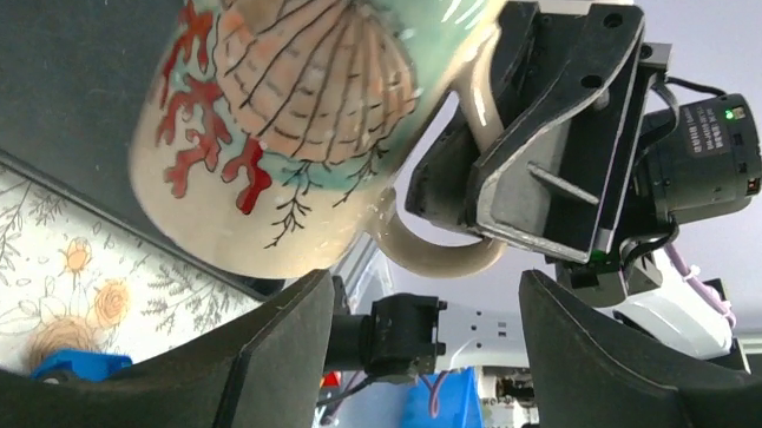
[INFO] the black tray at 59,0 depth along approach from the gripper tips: 20.5 cm.
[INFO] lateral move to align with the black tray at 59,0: Left by 22.2 cm.
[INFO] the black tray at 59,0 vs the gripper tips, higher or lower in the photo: Higher.
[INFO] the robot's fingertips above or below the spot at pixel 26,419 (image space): Above.
